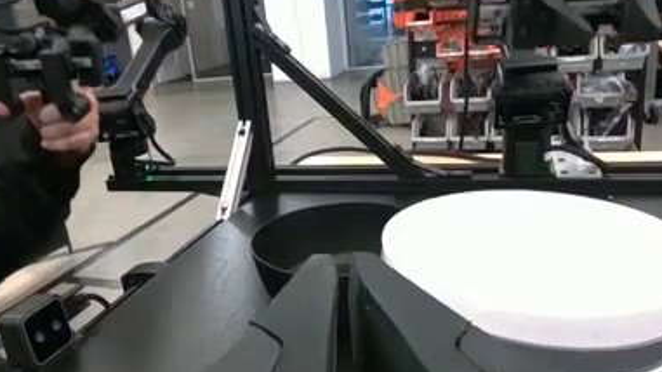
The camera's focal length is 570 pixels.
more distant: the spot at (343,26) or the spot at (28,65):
The spot at (343,26)
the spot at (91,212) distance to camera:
134.3 inches
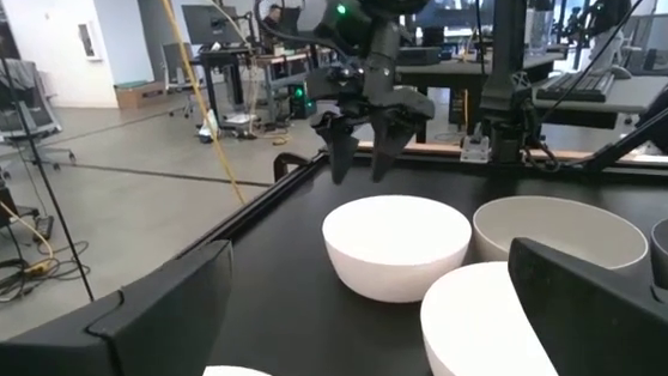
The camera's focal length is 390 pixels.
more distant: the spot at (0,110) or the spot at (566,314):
The spot at (0,110)
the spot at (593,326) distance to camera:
3.0 inches
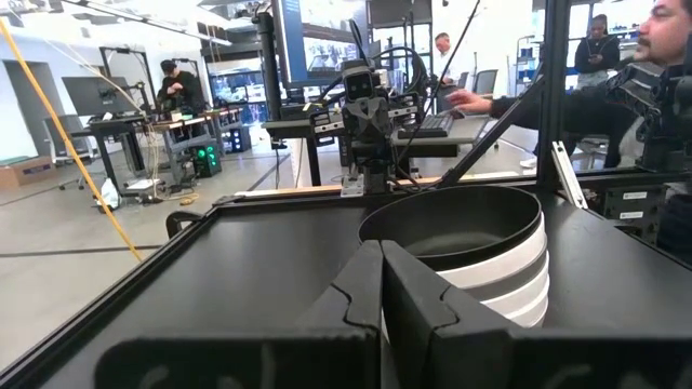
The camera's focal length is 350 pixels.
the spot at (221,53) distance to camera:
202.3 inches
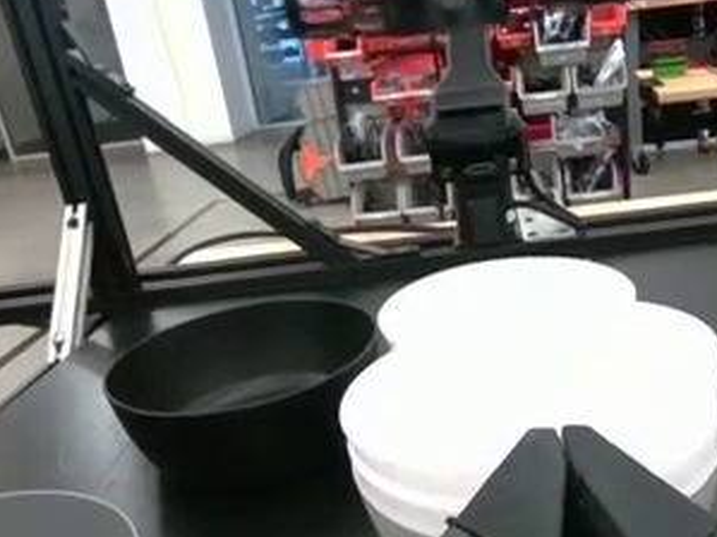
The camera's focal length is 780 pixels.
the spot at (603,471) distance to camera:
3.2 inches
